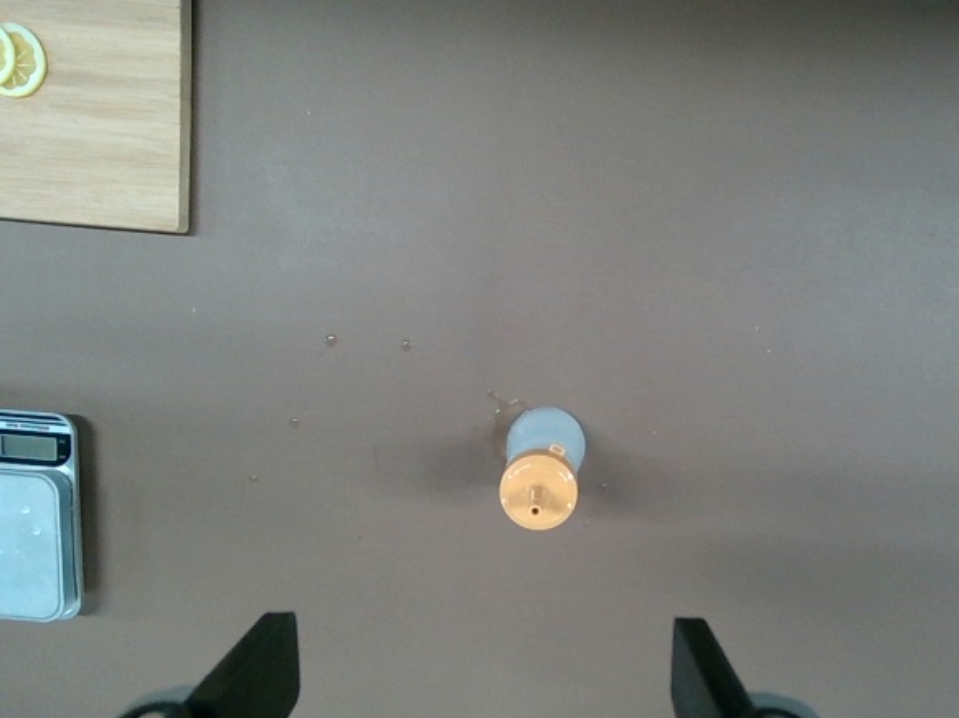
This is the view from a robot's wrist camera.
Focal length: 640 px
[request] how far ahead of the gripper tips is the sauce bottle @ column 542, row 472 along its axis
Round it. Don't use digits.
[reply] Ten inches.
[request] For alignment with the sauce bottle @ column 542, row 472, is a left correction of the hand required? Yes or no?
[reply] No.
